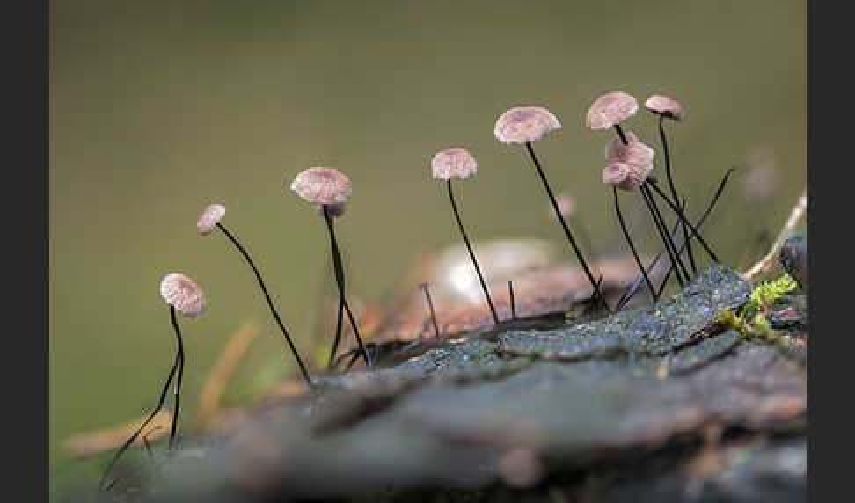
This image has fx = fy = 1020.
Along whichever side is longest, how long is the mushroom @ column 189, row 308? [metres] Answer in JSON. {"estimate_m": 0.030}
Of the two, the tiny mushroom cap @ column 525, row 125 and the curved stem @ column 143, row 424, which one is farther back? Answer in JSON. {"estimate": "curved stem"}
